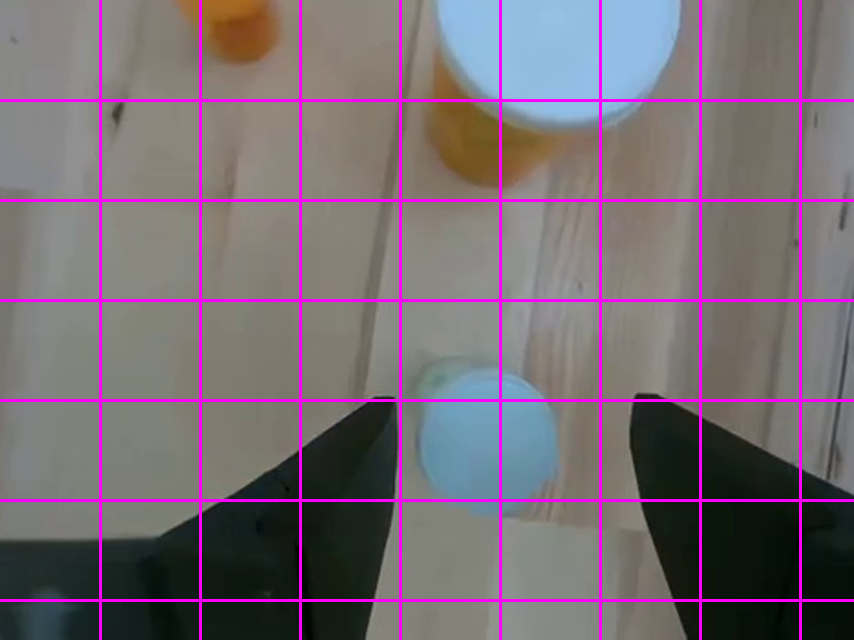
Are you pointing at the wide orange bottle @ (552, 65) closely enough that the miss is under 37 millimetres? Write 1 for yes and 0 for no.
0
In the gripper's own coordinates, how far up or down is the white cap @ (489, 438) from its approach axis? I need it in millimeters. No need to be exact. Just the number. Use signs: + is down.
+5
